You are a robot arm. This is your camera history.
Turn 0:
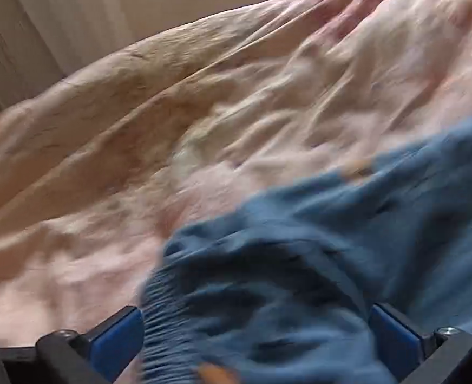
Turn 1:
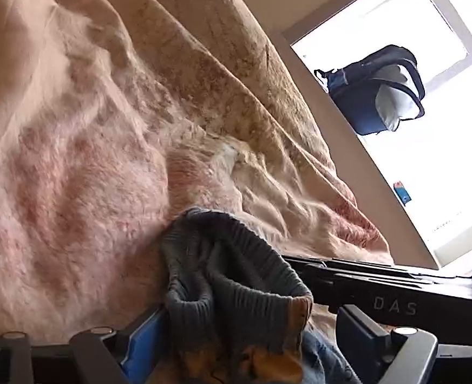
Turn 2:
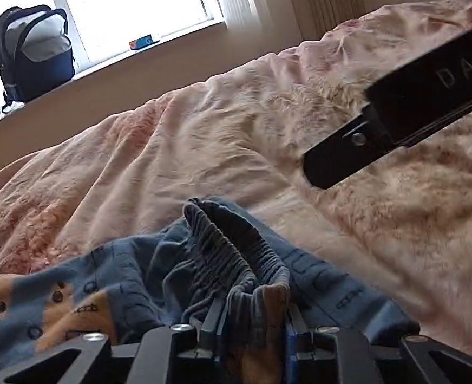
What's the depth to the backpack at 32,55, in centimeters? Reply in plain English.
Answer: The distance between the lens and the backpack at 32,55 is 145.1 cm.
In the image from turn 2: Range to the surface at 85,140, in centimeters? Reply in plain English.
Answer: The surface at 85,140 appears at a camera distance of 46.7 cm.
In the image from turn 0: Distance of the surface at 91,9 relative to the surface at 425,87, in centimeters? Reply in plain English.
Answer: Measured in 3D, the distance from the surface at 425,87 to the surface at 91,9 is 149.2 cm.
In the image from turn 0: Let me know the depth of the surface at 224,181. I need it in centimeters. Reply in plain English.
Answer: As far as I can tell, the surface at 224,181 is 25.5 cm from the camera.
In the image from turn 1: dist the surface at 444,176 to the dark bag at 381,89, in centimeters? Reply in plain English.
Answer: Going straight from the surface at 444,176 to the dark bag at 381,89 covers 96.3 cm.
